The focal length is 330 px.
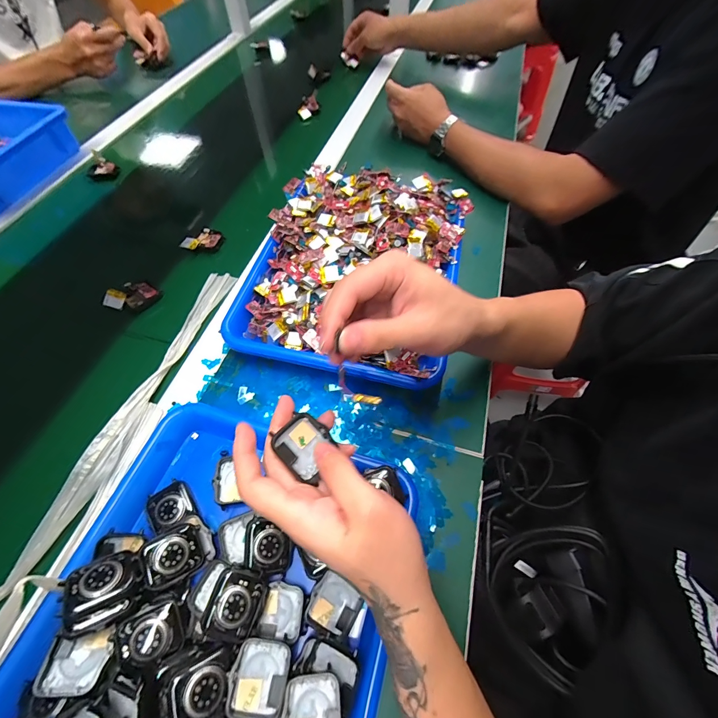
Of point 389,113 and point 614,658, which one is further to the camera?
point 389,113

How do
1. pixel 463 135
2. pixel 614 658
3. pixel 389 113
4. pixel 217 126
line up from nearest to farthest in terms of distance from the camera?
pixel 614 658 < pixel 463 135 < pixel 389 113 < pixel 217 126

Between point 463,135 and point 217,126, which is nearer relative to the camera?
point 463,135

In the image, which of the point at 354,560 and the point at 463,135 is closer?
the point at 354,560

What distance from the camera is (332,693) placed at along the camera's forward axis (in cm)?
22.8

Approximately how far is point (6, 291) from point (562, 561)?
146.6 cm

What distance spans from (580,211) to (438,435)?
0.402 m

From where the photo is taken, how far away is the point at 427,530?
29.8cm

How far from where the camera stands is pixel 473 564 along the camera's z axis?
287 mm

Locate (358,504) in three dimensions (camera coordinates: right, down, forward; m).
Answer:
(-0.001, 0.086, 0.197)

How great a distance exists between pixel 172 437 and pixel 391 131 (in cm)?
65.3

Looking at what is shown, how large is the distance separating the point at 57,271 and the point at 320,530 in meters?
1.322

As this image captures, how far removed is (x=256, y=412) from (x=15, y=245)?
1.708ft

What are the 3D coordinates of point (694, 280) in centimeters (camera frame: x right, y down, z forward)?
(25.9, -6.0, 25.8)

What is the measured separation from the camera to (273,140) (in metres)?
1.164

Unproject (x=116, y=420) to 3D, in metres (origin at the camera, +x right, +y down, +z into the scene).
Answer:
(-0.237, 0.060, 0.327)

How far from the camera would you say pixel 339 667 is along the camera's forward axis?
23.5 cm

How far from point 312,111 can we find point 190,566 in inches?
31.16

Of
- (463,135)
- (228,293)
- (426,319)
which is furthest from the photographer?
(463,135)

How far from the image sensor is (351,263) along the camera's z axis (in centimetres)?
39.0

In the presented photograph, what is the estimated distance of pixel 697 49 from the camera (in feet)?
1.176

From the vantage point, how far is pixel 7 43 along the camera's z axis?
77.1cm

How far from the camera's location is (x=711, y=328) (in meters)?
0.235
